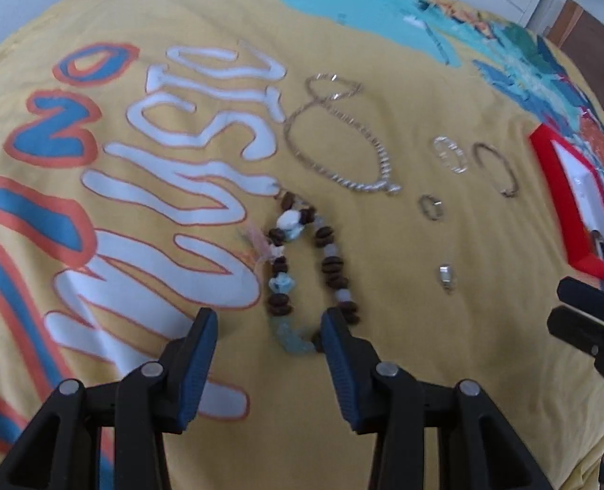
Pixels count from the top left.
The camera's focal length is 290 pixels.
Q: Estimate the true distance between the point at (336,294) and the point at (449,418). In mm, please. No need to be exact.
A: A straight line from the point at (336,294) to the point at (449,418) would be 88 mm long.
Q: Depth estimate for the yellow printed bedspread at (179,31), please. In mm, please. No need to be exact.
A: In camera coordinates, the yellow printed bedspread at (179,31) has a depth of 224 mm.
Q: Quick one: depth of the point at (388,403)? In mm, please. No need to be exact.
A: From the lens, the point at (388,403) is about 70 mm away.
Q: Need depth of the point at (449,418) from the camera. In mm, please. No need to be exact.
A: The point at (449,418) lies at roughly 68 mm from the camera.
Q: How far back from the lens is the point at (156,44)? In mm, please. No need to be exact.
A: From where the picture was taken, the point at (156,44) is about 208 mm away.
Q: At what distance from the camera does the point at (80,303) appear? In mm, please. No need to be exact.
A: From where the picture was taken, the point at (80,303) is about 104 mm away.
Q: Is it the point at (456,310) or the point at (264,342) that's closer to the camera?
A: From the camera's viewpoint, the closer of the point at (456,310) and the point at (264,342) is the point at (264,342).
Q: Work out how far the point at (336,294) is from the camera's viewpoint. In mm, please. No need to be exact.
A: Seen from the camera, the point at (336,294) lies at a depth of 147 mm.
